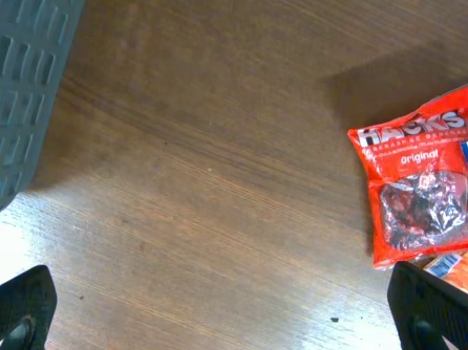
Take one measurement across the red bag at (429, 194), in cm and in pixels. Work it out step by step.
Physical span ≈ 13.0 cm
Edges: (414, 112), (440, 251)
Span in the image = √((440 - 414)² + (251 - 112)²) = 141 px
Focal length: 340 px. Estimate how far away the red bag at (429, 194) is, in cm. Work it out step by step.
Depth = focal length · physical span / span in the image = 340 · 13.0 / 141 = 31.3 cm
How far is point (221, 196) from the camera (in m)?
0.351
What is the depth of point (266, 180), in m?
0.348
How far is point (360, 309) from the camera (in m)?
0.355
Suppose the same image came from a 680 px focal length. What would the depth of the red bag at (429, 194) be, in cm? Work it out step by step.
Depth = focal length · physical span / span in the image = 680 · 13.0 / 141 = 62.7 cm
